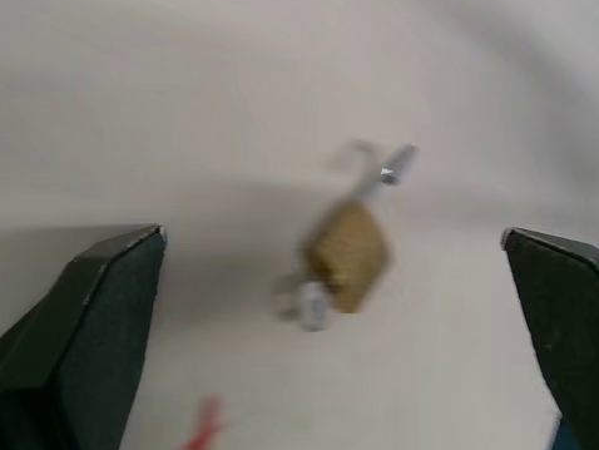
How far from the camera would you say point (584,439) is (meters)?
Around 0.076m
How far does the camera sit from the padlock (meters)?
Around 0.137m
